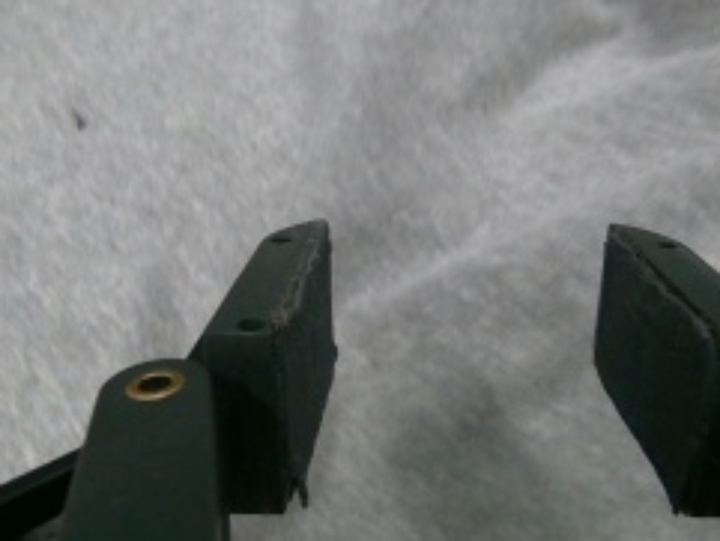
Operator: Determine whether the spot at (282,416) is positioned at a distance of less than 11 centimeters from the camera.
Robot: Yes.
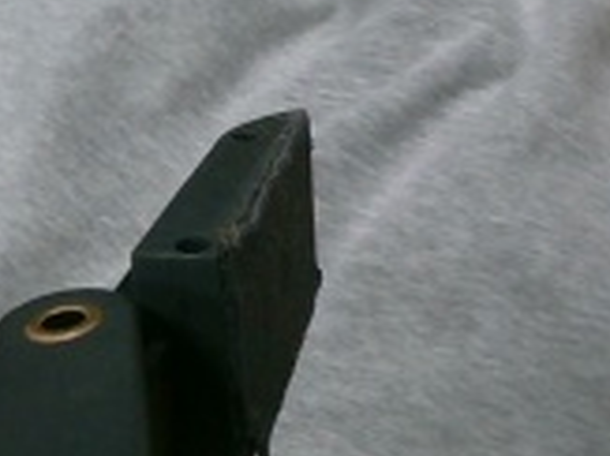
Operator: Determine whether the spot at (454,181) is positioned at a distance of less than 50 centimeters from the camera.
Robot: Yes.
